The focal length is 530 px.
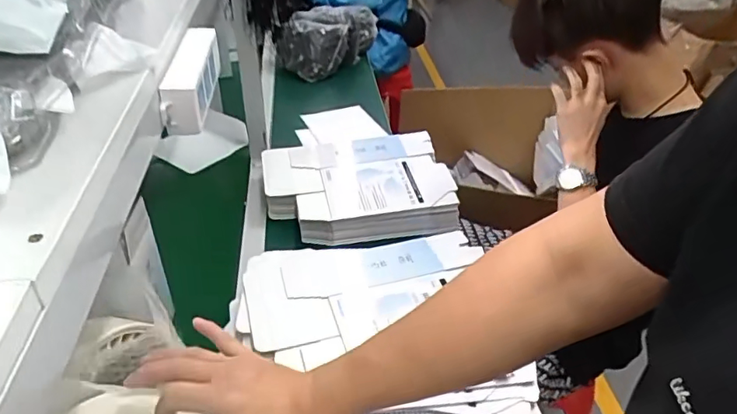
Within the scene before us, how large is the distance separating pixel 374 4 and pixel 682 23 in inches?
60.07

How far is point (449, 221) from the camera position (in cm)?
97.0

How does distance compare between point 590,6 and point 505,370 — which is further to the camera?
point 590,6

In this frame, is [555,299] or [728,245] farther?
[555,299]

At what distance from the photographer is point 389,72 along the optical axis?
2.17 m

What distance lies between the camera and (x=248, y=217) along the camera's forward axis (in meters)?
1.07

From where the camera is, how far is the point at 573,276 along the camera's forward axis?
378mm

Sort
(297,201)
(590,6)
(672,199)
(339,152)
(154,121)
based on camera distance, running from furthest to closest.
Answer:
1. (339,152)
2. (297,201)
3. (590,6)
4. (154,121)
5. (672,199)

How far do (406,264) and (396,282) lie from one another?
0.04 meters

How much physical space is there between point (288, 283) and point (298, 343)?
0.10 metres

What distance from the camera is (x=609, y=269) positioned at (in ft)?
1.20

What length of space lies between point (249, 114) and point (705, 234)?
3.966ft

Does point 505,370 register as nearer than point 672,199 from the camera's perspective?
No

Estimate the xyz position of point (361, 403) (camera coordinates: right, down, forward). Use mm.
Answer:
(-6, 168, 448)

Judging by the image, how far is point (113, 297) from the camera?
2.096 feet

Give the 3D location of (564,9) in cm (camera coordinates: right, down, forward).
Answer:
(28.9, -29.0, 77.8)

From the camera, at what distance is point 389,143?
111.3cm

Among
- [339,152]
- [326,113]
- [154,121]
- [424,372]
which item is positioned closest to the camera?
[424,372]

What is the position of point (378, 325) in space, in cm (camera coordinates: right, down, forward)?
(1.3, 16.2, 71.7)

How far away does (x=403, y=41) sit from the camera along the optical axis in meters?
2.23

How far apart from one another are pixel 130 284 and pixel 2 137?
1.171 ft

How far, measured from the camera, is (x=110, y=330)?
586 mm

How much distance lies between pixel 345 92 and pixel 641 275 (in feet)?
4.28
